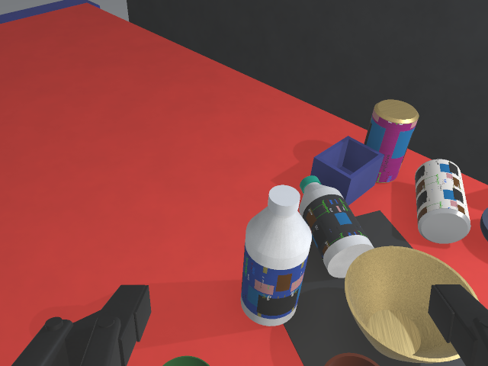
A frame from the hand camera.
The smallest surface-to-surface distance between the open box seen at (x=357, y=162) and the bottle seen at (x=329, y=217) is 1.1 cm.
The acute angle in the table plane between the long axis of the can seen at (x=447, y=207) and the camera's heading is 12 degrees.
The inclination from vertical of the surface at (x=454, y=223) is 0 degrees.
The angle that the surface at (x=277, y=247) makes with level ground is 58 degrees.
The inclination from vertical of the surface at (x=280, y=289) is 0 degrees.
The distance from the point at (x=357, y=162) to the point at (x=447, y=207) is 16.7 cm.
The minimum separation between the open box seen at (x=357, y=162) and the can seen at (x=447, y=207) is 5.6 cm.
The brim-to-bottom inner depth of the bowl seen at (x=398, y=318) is 6.9 cm.
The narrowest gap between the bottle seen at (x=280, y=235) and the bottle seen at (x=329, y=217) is 4.4 cm.
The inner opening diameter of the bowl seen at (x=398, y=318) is 13.4 cm.
